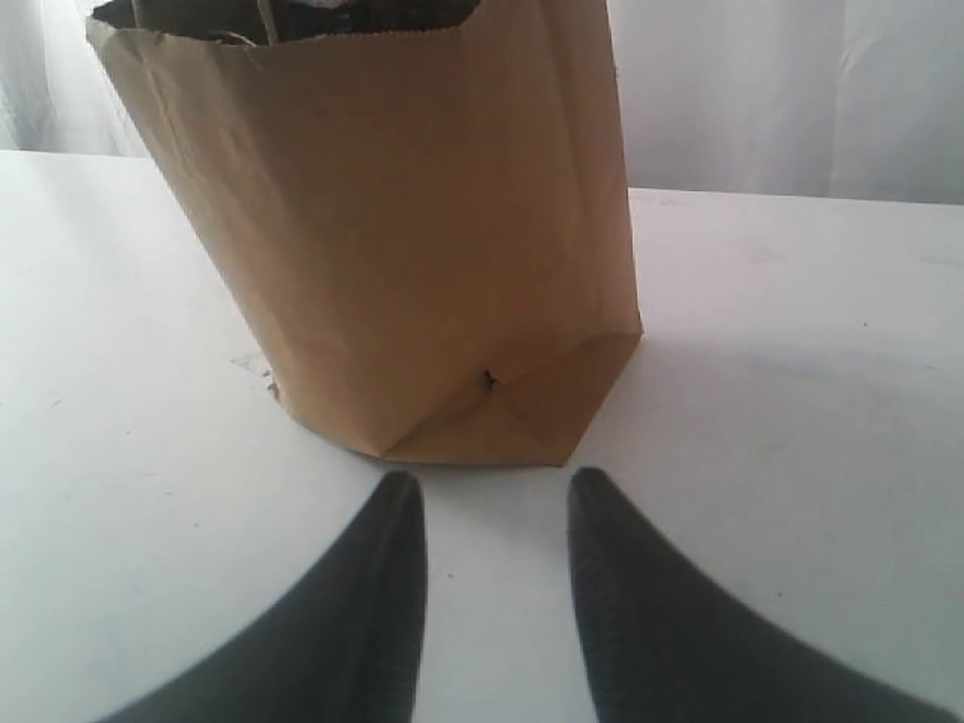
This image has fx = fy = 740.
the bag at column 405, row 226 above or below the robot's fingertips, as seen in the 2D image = Above.
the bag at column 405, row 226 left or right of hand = Left.
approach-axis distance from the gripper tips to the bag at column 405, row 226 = 7.8 in.
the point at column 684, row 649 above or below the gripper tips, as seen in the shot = Below.
